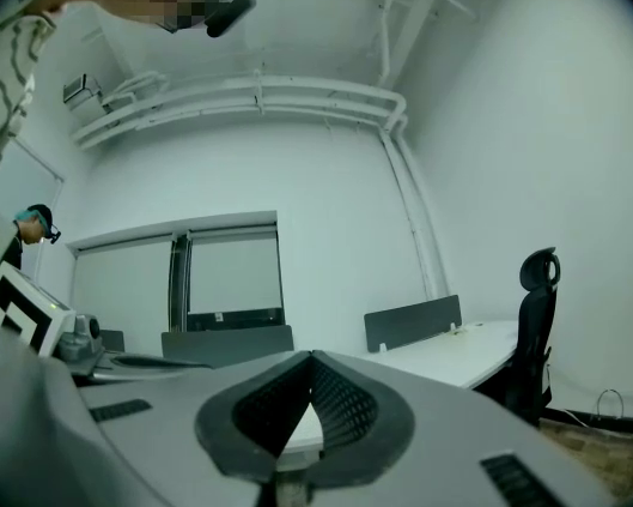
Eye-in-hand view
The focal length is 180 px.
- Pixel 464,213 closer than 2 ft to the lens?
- no
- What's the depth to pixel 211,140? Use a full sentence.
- The image puts pixel 211,140 at a depth of 4.5 ft.
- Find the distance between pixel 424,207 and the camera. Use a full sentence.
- The depth of pixel 424,207 is 4.8 ft.
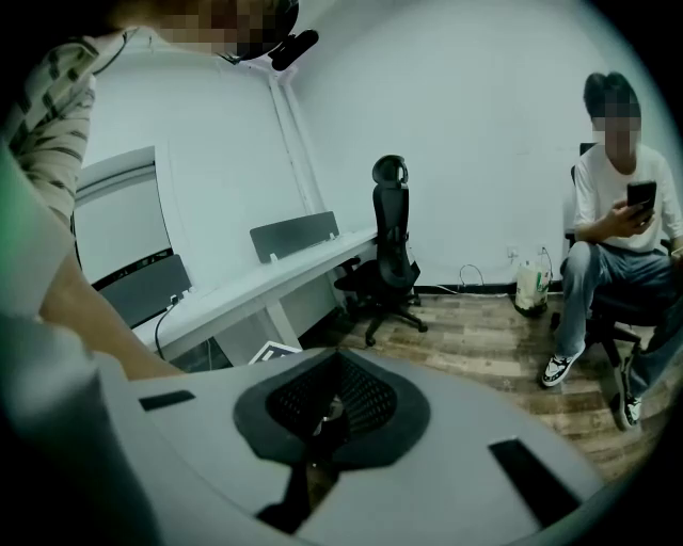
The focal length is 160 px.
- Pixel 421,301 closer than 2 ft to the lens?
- no
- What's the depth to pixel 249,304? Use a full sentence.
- The image puts pixel 249,304 at a depth of 1.4 ft.
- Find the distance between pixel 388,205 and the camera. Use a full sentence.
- The depth of pixel 388,205 is 2.8 ft.
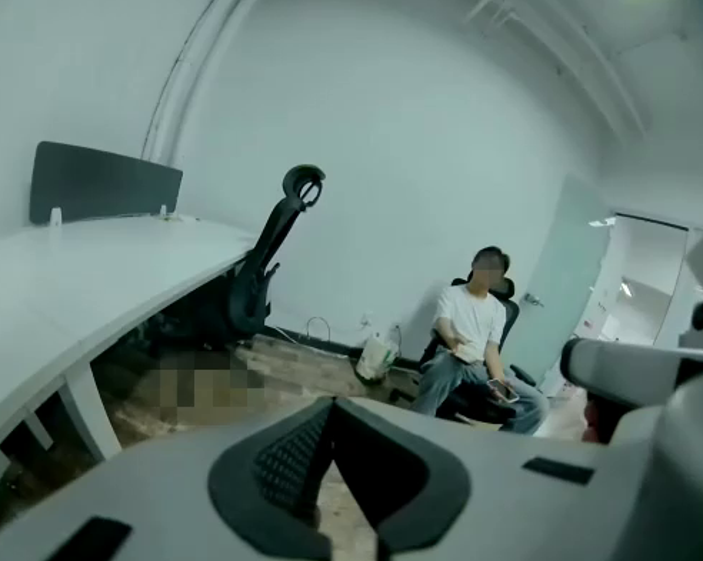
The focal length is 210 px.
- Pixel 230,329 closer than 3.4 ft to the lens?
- yes
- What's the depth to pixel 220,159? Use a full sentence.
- The image puts pixel 220,159 at a depth of 3.5 ft.
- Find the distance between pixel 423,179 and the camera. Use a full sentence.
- The depth of pixel 423,179 is 4.6 ft.
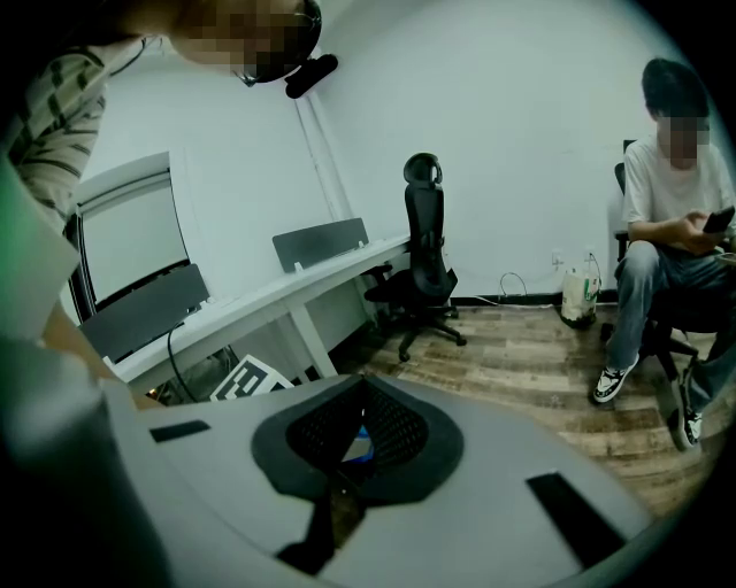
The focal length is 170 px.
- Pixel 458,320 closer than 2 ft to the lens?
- no
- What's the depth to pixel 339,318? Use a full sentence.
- The image puts pixel 339,318 at a depth of 4.6 ft.
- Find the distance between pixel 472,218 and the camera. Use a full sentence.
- The depth of pixel 472,218 is 3.7 ft.
